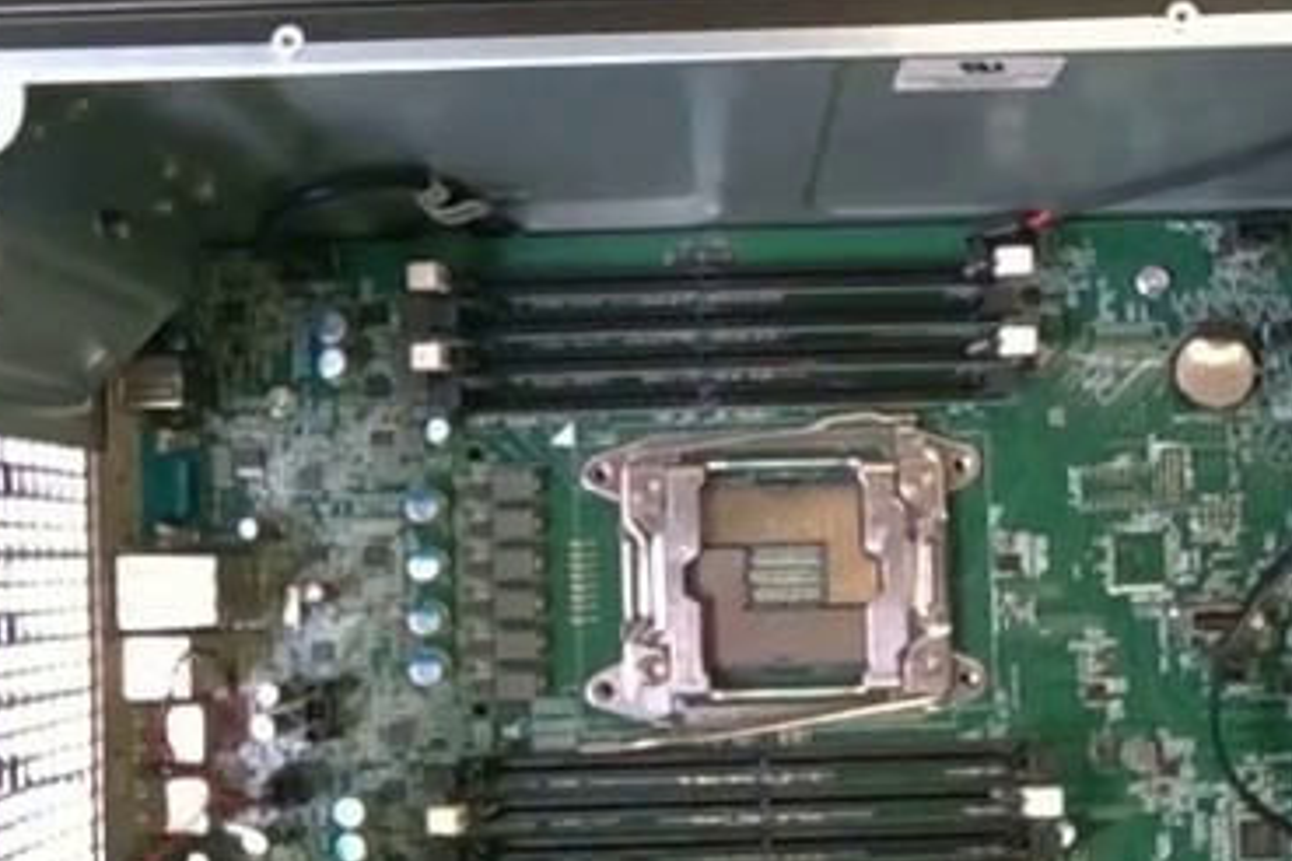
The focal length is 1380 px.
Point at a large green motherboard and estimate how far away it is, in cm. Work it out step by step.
Location: (744, 603)
Endpoints: (244, 740), (1204, 672)
Size in the image = √((1204 − 244)² + (740 − 672)²) = 962 px
Real size ≈ 24.6 cm
Distance from the camera = focal length × real size / size in the image = 1380 × 24.6 / 962 = 35.3 cm
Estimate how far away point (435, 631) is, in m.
0.349
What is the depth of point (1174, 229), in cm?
36.0
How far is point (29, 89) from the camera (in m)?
0.215
